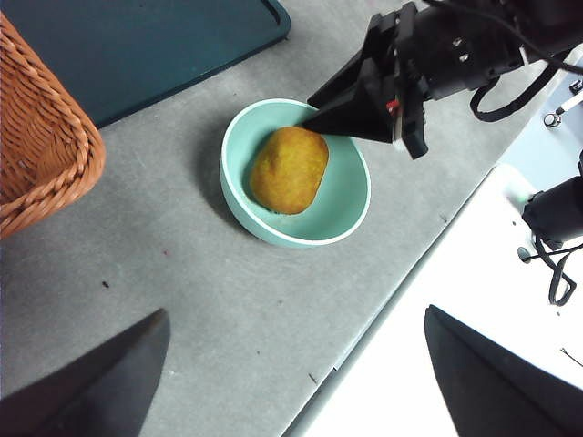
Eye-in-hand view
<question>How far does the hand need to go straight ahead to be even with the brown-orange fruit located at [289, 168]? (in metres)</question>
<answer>0.202 metres.</answer>
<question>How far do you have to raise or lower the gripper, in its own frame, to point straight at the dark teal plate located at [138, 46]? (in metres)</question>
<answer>Up: 0.084 metres.</answer>
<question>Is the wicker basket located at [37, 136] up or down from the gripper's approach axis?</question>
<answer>Up.</answer>
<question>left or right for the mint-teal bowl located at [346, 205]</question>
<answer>Right.</answer>
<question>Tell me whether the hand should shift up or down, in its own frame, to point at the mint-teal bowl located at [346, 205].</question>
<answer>Down.</answer>
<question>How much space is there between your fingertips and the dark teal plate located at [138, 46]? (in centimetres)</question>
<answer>31.2 centimetres.</answer>
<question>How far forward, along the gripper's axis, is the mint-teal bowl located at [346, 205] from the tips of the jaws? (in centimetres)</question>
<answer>21.1 centimetres.</answer>
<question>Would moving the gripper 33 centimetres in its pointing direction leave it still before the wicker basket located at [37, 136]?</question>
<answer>No.</answer>
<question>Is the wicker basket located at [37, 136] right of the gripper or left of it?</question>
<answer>Left.</answer>
